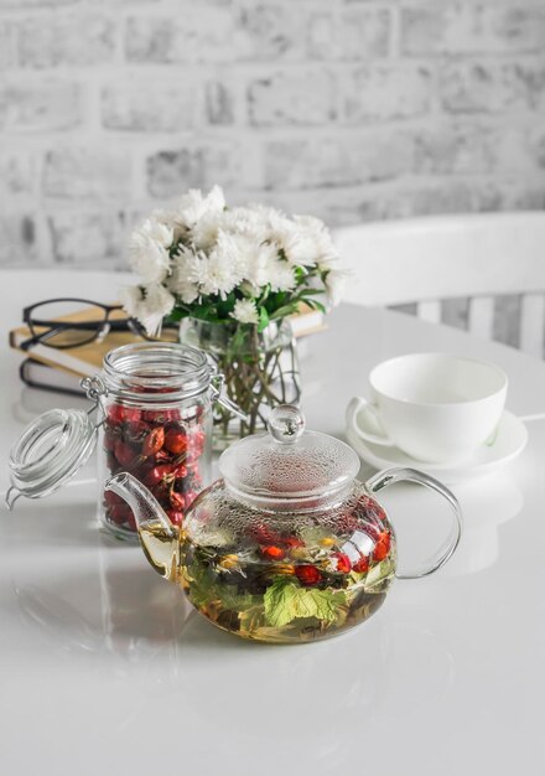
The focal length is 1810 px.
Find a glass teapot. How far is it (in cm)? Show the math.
Pixel: (281, 537)
Edge pixels: (140, 537), (460, 534)
Apparent size = √((460 - 140)² + (537 - 534)²) = 320 px
Real size ≈ 19.8 cm
Depth = focal length · real size / apparent size = 1810 · 19.8 / 320 = 112.0 cm
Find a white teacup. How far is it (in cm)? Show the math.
Pixel: (431, 405)
Edge pixels: (347, 414), (504, 398)
Apparent size = √((504 - 347)² + (414 - 398)²) = 158 px
Real size ≈ 11.9 cm
Depth = focal length · real size / apparent size = 1810 · 11.9 / 158 = 136.3 cm
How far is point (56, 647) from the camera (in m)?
1.142
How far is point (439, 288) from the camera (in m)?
1.876
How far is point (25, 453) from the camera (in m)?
1.245
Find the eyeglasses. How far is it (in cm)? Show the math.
Pixel: (76, 322)
Edge pixels: (26, 324), (172, 327)
Apparent size = √((172 - 26)² + (327 - 324)²) = 146 px
Real size ≈ 12.6 cm
Depth = focal length · real size / apparent size = 1810 · 12.6 / 146 = 156.2 cm
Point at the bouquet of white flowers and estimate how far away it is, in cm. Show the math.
Pixel: (233, 288)
Edge pixels: (174, 211), (297, 397)
Apparent size = √((297 - 174)² + (397 - 211)²) = 223 px
Real size ≈ 16.5 cm
Depth = focal length · real size / apparent size = 1810 · 16.5 / 223 = 133.9 cm
